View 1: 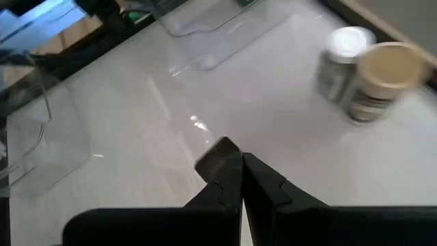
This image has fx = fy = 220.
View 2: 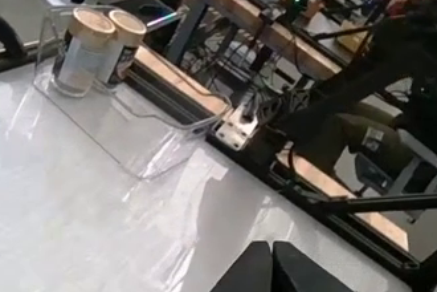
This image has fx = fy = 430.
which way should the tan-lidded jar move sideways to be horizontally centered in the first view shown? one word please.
Left.
